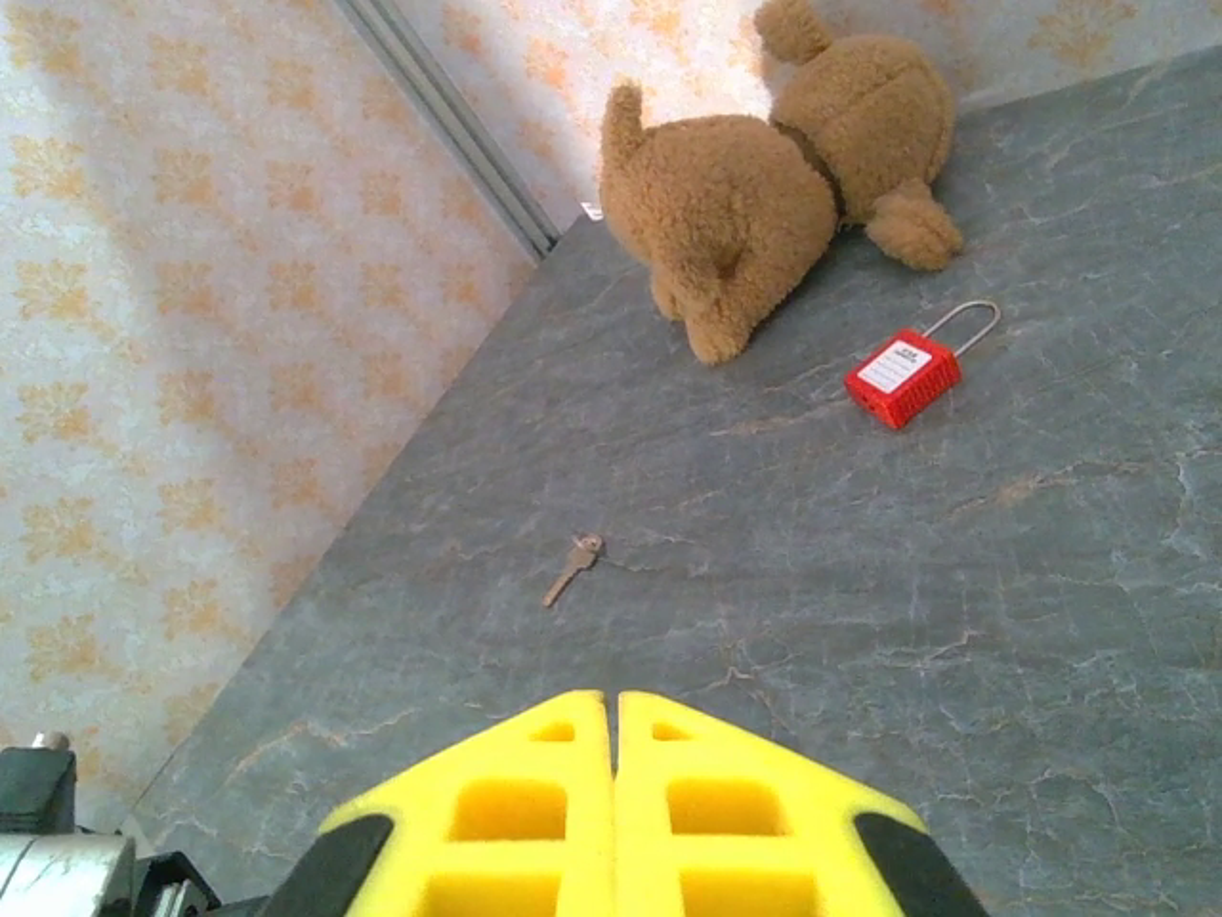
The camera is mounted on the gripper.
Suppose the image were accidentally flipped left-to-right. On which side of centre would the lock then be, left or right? left
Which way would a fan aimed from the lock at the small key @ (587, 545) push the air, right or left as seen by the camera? left
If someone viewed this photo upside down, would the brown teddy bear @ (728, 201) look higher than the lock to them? no
